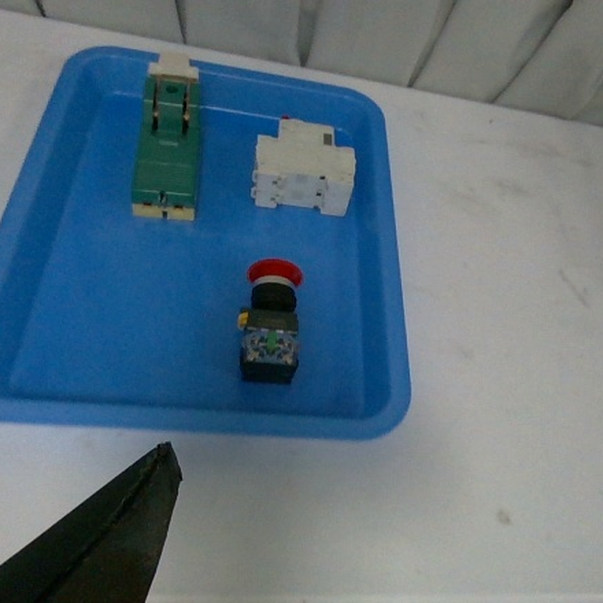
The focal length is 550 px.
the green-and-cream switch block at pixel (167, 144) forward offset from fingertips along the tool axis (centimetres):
33.9
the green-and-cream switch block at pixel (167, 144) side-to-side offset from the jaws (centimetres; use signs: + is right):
-13.6
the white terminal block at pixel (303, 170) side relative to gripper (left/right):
left
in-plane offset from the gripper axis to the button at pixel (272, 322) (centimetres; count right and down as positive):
(-5.2, 9.5)
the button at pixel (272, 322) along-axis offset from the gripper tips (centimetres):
22.4
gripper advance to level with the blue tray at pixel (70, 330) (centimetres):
22.5
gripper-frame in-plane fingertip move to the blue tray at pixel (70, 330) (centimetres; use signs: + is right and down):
(-18.1, 10.1)
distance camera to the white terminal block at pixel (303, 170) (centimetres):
40.8
